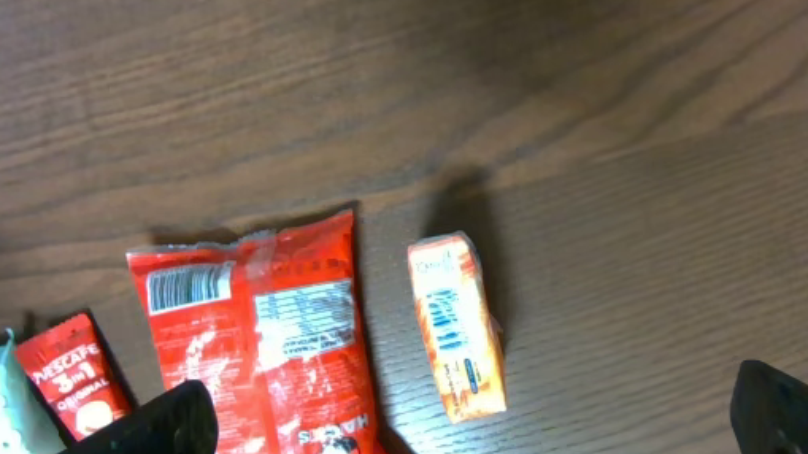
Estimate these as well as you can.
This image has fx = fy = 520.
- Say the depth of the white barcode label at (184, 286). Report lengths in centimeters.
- Close to 23.5 cm.
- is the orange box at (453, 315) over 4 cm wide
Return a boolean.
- False
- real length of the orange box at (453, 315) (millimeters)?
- Best guess, 76 mm.
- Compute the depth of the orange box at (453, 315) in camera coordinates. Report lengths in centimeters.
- I'd estimate 20.8 cm.
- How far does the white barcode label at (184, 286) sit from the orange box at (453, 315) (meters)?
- My estimate is 0.127 m.
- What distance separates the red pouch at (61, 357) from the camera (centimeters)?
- Roughly 25.7 cm from the viewpoint.
